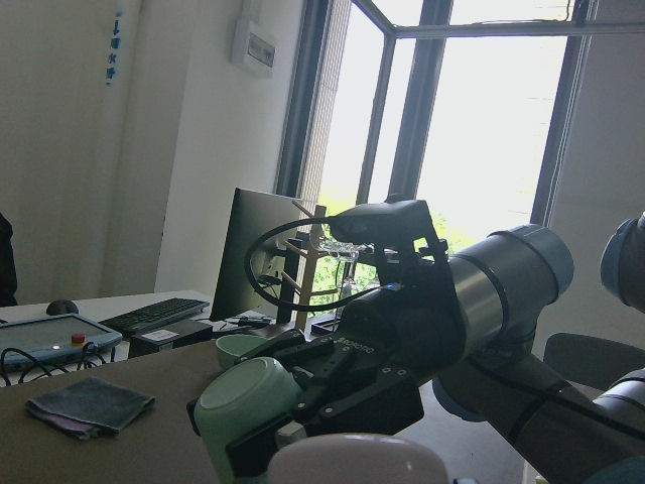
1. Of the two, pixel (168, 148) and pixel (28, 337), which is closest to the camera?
pixel (28, 337)
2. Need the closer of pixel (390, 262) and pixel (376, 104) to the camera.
pixel (390, 262)
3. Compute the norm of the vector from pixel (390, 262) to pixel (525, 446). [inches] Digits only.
7.8
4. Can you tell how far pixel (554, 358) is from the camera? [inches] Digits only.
69.9
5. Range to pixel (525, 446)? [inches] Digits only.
15.4
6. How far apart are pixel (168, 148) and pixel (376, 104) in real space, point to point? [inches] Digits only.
54.5
